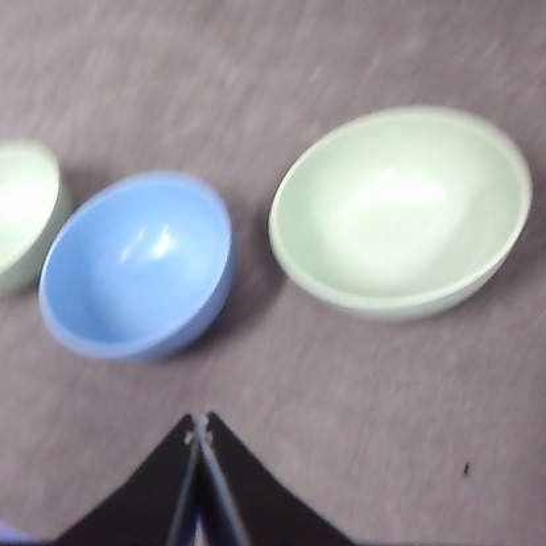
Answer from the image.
**Where's the blue bowl near 140,264 relative to the claw, left or right? Answer in a sentence.**
Relative to the end effector, the blue bowl near 140,264 falls on the left.

**what's the forward distance to the blue bowl near 140,264 from the fingertips along the gripper's axis
Answer in a sentence.**
The along-axis distance from the fingertips to the blue bowl near 140,264 works out to 30.9 centimetres.

